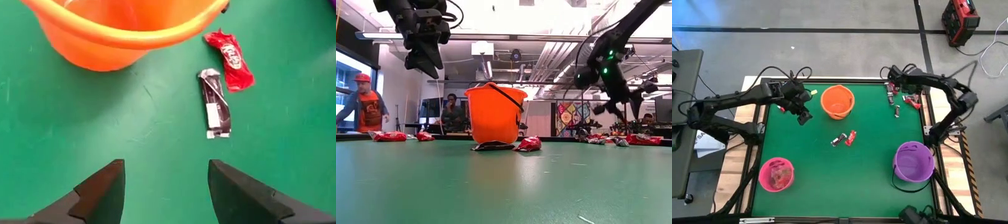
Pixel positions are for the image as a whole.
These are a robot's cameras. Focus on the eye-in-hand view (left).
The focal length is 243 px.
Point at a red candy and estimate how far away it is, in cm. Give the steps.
Position in the image: (230, 56)
Opposite edges: (217, 31), (244, 89)
Size in the image = sqrt((244 - 217)^2 + (89 - 31)^2) = 64 px
True size: about 8.2 cm
Distance = focal length * true size / size in the image = 243 * 8.2 / 64 = 31.1 cm
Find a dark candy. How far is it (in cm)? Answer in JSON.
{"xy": [213, 101], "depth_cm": 29.7}
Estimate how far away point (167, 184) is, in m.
0.277
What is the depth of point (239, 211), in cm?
7.8
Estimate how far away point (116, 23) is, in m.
0.271
